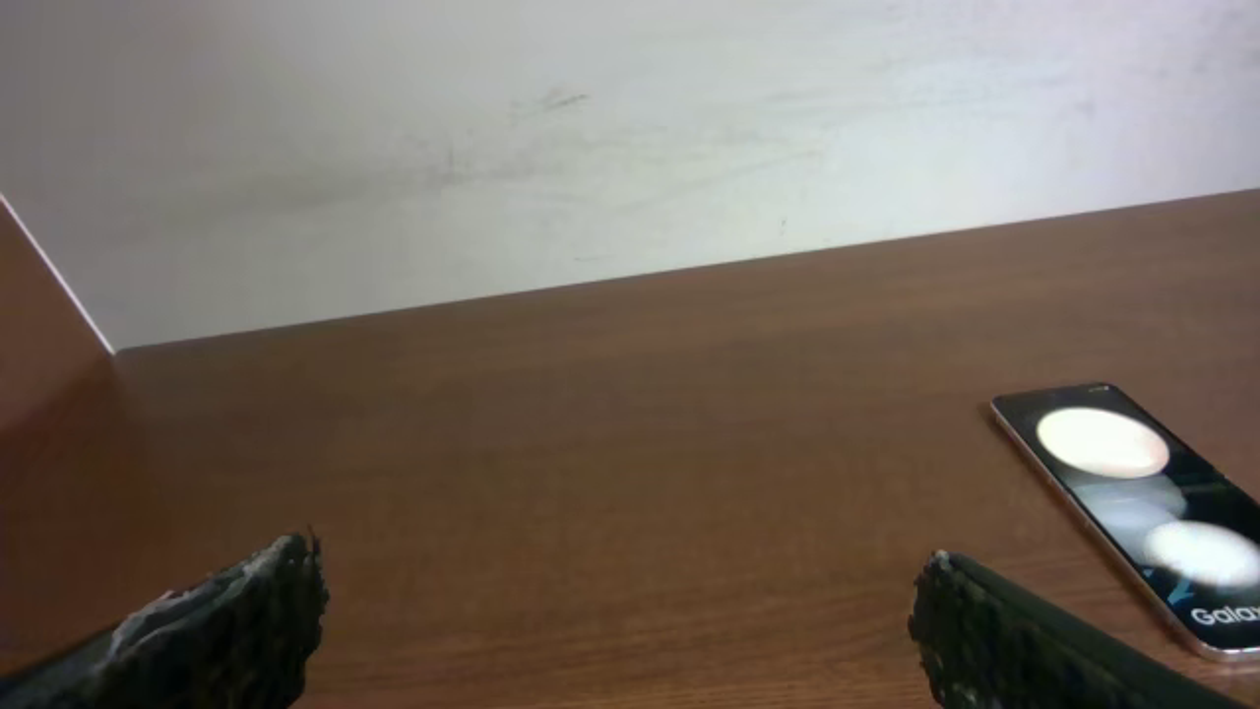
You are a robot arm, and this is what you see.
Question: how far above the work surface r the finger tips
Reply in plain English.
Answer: The fingertips are 17.2 cm off the work surface.

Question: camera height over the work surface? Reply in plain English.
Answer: The lens's height over the work surface is 24.8 cm.

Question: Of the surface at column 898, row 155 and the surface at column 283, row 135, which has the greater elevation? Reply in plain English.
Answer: The one that's higher is the surface at column 283, row 135.

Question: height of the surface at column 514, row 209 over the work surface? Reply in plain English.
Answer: Relative to the work surface, the height of the surface at column 514, row 209 is 8.3 cm.

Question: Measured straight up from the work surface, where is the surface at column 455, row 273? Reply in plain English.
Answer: Measured up from the work surface, the surface at column 455, row 273 is at 3.1 cm.

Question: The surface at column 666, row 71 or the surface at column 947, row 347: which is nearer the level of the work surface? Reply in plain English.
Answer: The one that's lower is the surface at column 947, row 347.

